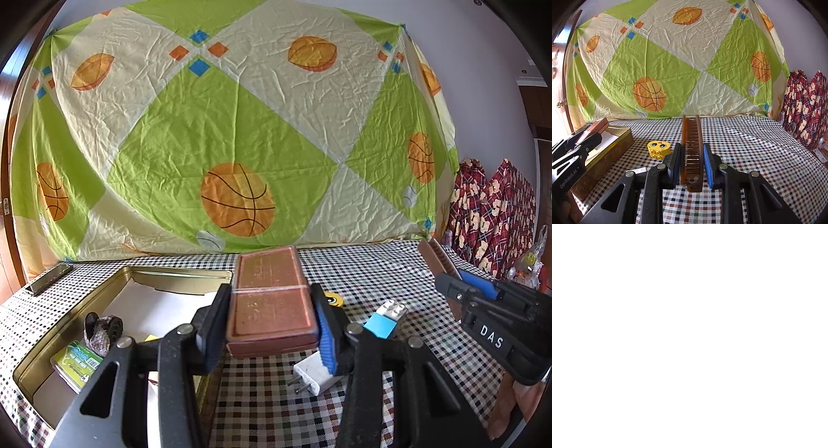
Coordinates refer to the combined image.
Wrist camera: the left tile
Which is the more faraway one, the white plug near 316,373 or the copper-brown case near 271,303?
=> The white plug
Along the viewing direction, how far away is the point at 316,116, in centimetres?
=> Roughly 41.4cm
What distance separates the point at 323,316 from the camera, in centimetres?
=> Roughly 8.7cm
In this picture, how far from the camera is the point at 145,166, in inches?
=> Roughly 14.6in
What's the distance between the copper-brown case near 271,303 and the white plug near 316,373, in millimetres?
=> Roughly 115mm
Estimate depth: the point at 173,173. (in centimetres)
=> Roughly 39.1cm
